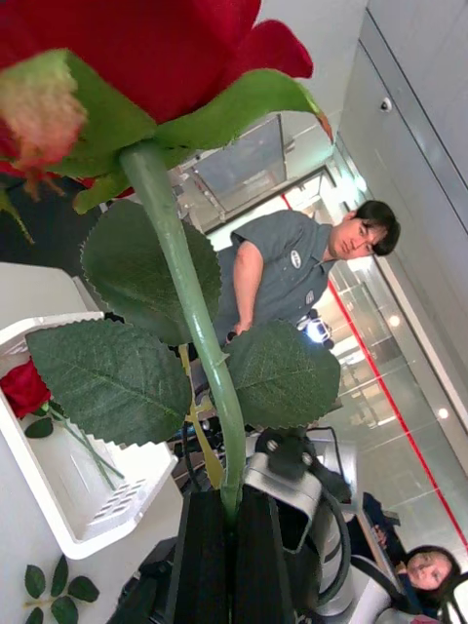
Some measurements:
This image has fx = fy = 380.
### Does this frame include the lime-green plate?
no

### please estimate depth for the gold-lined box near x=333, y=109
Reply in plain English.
There isn't a gold-lined box in this view.

### Do you have the white box in sight?
yes

